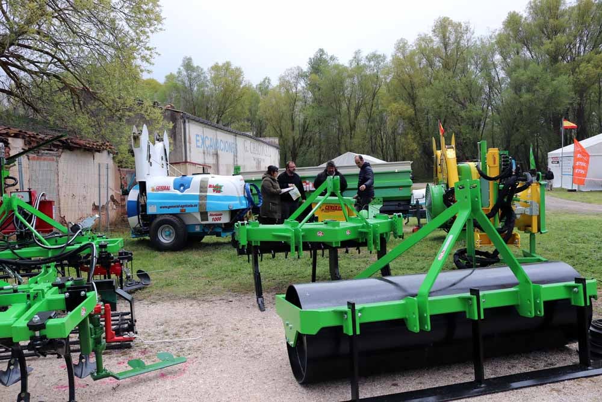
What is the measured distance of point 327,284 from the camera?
3.47m

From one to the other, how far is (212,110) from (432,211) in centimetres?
3839

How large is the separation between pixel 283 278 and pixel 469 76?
116ft

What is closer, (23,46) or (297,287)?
(297,287)

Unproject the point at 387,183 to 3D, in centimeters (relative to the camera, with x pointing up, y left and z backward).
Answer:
(46, -230, -1307)

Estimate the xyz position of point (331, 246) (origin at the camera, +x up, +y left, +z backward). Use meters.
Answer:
(-0.51, -0.35, -5.59)

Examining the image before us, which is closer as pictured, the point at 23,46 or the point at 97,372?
the point at 97,372

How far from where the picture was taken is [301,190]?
9047mm

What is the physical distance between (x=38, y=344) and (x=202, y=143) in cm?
2274

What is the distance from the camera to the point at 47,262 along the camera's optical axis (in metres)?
4.18

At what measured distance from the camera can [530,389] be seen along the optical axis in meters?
3.15

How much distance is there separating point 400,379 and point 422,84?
40276mm

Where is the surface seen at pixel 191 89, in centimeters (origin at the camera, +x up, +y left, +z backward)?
(1012, 998, -4462)

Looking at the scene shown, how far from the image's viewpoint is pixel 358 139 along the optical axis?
45688 millimetres

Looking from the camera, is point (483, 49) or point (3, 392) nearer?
point (3, 392)

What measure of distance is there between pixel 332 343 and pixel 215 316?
7.74ft

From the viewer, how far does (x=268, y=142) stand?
126 ft

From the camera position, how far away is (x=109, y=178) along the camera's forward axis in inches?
577

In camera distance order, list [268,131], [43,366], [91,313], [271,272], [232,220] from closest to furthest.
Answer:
[91,313]
[43,366]
[271,272]
[232,220]
[268,131]

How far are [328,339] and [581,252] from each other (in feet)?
20.0

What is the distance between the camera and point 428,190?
27.8ft

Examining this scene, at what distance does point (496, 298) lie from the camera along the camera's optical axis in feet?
10.6

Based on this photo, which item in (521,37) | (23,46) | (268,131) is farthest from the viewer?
(268,131)
